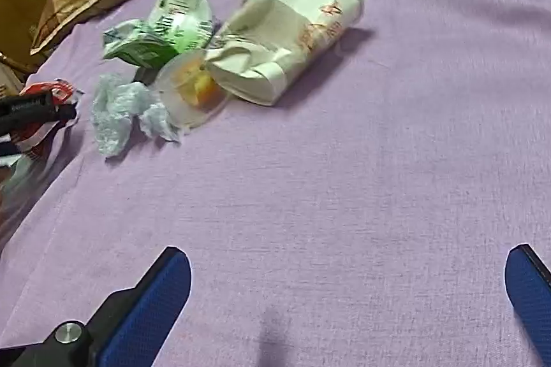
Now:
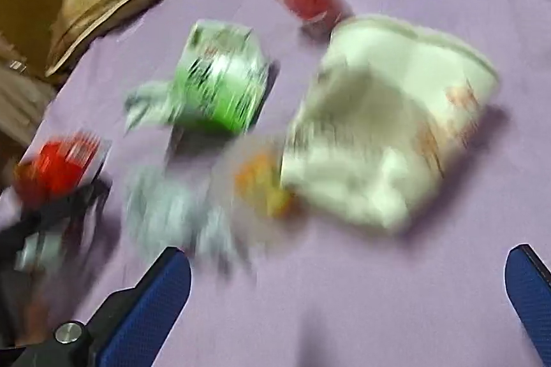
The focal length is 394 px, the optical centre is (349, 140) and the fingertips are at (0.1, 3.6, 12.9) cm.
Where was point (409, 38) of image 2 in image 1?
out of view
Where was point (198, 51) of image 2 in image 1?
[163, 10]
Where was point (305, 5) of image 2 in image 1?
out of view
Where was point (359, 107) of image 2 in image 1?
[263, 21]
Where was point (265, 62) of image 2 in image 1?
[213, 18]
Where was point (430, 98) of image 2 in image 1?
[310, 12]
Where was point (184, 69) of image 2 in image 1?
[153, 22]
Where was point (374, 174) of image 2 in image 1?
[265, 55]
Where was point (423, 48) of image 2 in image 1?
out of view
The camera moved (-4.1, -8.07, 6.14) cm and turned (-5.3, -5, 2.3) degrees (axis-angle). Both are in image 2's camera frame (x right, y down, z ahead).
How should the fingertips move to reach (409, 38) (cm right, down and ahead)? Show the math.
Same point in image 1: out of view, so can't triangulate
Depth by eye ≈ 16.2 cm
Right of the camera = (x - centre x) * depth / focal length = (409 - 349) * 16.2 / 394 = 2.5 cm
Down from the camera = (y - centre y) * depth / focal length = (38 - 140) * 16.2 / 394 = -4.2 cm
From the fingertips = (right, down, depth) - fingertips = (2.5, -4.2, 16.2) - (0.1, 3.6, 12.9) = (2.4, -7.8, 3.3) cm
Between the fingers? no
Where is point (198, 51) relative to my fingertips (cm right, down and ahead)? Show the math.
Same point in image 1: (163, 10)
Lens distortion: too large to triangulate
Depth by eye ≈ 26.2 cm
Right of the camera ≈ -10.9 cm
Down from the camera ≈ -6.4 cm
From the fingertips = (right, down, depth) - fingertips = (-10.9, -6.4, 26.2) - (0.1, 3.6, 12.9) = (-11.0, -10.0, 13.3) cm
Between the fingers? no
